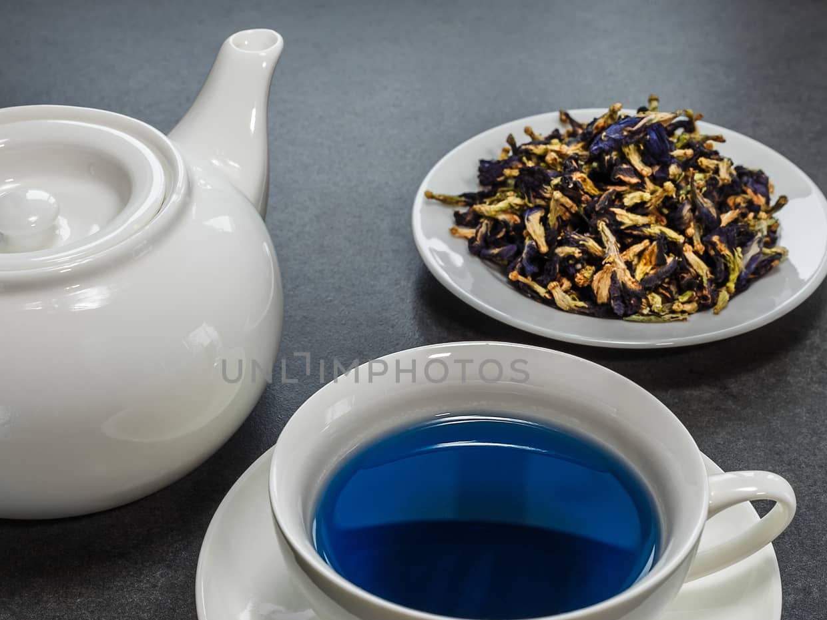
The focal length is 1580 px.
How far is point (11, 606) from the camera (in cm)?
39.9
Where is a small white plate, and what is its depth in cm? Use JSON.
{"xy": [621, 332], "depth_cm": 45.4}
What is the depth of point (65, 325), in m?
0.374
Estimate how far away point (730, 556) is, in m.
0.355
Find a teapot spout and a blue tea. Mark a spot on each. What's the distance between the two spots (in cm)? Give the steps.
Teapot spout: at (235, 113), depth ≈ 45.2 cm
Blue tea: at (486, 519), depth ≈ 36.3 cm
Gap across the image ≈ 12.6 cm
Depth gap = 45.2 - 36.3 = 8.9 cm
Distance = √(gap across the image² + depth gap²) = √(12.6² + 8.9²) = 15.4 cm
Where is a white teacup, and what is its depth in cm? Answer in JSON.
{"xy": [526, 398], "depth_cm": 37.6}
